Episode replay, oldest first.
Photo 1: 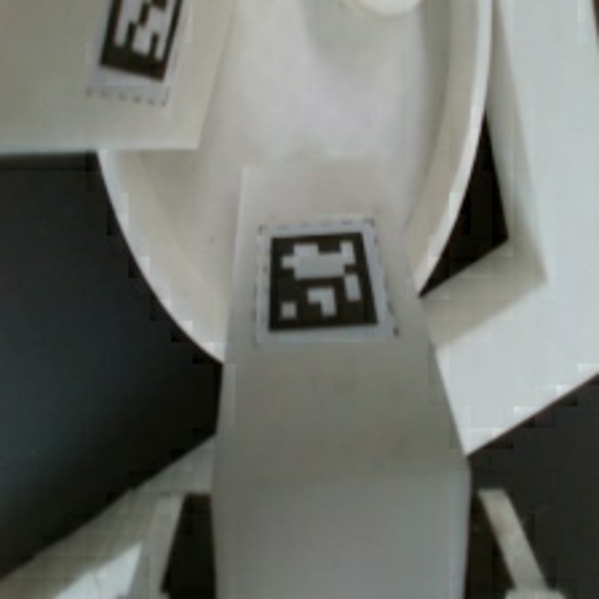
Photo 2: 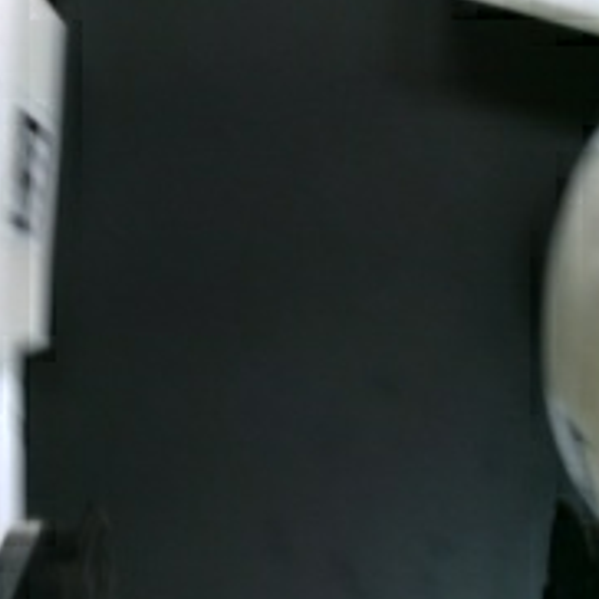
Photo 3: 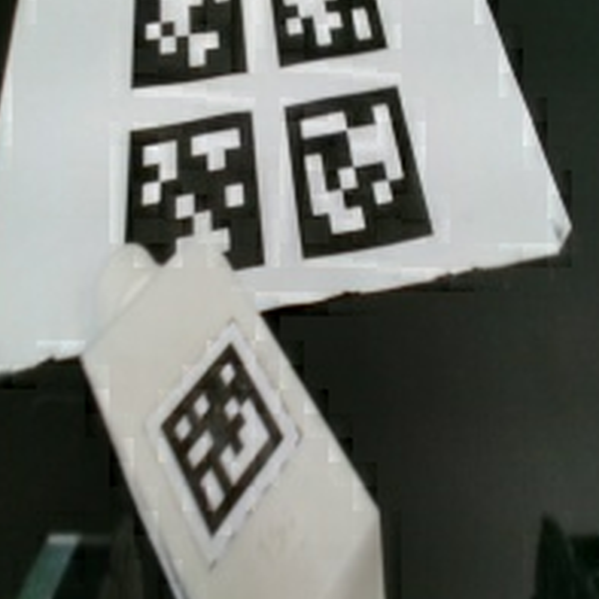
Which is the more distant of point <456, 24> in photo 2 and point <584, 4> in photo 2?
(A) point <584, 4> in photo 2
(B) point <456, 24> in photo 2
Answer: B
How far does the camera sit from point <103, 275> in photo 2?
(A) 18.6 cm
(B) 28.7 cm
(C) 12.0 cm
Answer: A
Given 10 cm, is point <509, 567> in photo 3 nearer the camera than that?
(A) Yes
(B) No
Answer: B
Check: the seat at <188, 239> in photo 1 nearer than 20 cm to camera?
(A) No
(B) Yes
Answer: B
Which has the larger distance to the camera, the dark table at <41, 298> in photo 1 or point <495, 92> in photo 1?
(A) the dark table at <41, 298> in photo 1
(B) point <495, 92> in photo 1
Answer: A
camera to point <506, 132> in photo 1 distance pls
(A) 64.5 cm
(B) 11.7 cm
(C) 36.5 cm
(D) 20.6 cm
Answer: B
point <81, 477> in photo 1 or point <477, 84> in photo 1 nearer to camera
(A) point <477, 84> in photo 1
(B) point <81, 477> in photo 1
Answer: A
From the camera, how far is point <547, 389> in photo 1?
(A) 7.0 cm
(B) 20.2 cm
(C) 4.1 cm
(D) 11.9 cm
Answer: D
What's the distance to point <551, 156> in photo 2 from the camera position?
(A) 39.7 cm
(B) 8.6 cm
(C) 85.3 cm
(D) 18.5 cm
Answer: D
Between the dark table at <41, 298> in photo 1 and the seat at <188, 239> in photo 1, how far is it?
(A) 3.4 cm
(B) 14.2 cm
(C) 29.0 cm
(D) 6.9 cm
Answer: D
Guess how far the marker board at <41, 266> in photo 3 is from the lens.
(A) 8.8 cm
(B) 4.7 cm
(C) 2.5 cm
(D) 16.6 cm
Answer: D
